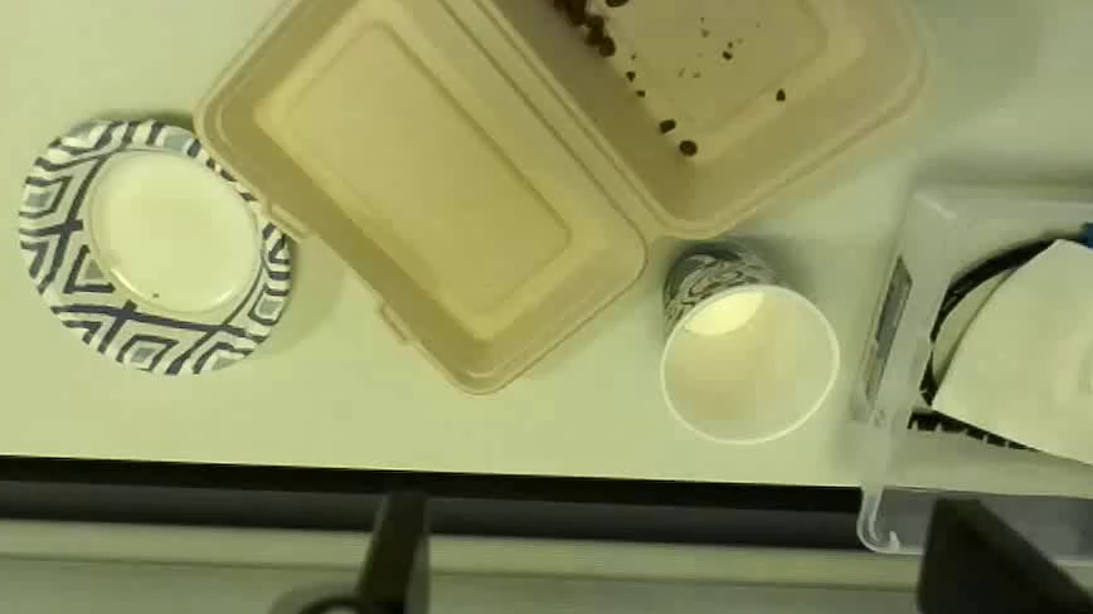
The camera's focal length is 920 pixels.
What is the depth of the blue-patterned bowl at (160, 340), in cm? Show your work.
Actual size ≈ 13.3 cm
Edges: (69, 328), (229, 172)
Apparent size = √((229 − 69)² + (328 − 172)²) = 223 px
Distance from the camera = focal length × actual size ÷ apparent size = 920 × 13.3 ÷ 223 = 54.9 cm
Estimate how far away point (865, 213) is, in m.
0.528
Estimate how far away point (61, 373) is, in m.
0.601
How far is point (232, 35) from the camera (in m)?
0.492
